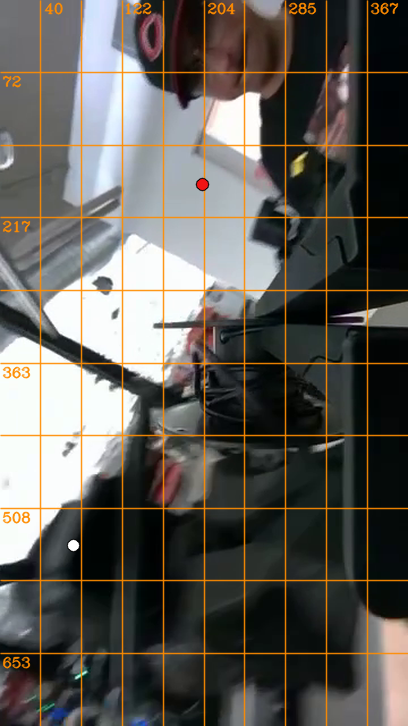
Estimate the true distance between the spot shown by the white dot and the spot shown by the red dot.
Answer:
Approx. 3.71 meters.
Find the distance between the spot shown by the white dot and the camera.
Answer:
Approx. 0.16 meters.
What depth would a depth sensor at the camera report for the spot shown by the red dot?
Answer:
Approx. 3.44 meters.
